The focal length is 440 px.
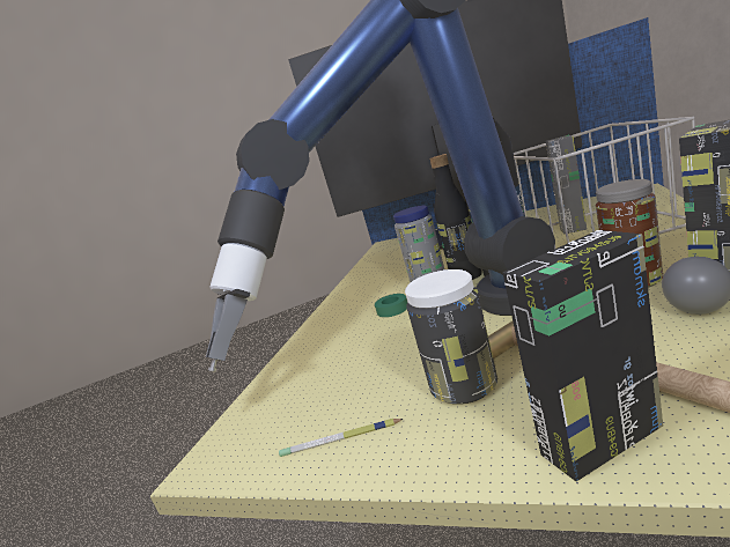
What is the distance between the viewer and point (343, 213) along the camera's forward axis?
1.121 metres

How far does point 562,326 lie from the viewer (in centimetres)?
31.5

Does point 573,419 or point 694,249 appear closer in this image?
point 573,419

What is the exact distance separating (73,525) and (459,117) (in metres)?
2.032

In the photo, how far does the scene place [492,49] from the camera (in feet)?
3.286

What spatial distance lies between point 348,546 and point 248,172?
113.3cm

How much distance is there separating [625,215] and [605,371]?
1.049 feet

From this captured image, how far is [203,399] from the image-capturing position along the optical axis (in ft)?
7.791

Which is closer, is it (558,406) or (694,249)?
(558,406)

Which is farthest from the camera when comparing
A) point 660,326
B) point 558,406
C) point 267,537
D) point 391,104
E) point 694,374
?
point 267,537

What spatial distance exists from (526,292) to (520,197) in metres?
0.459

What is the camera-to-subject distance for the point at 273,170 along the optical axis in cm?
58.3

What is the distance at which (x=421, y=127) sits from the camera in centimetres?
105.5

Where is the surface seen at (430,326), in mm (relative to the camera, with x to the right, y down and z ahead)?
(67, 54, 454)

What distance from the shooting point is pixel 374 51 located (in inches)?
21.45

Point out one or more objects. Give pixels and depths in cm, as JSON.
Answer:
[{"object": "jar", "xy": [418, 242], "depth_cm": 79.2}, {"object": "ball", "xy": [698, 285], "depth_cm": 48.4}, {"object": "pencil", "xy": [338, 436], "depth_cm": 48.1}]

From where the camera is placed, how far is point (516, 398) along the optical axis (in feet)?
1.528

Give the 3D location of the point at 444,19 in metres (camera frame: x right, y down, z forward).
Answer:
(0.095, -0.306, 0.529)
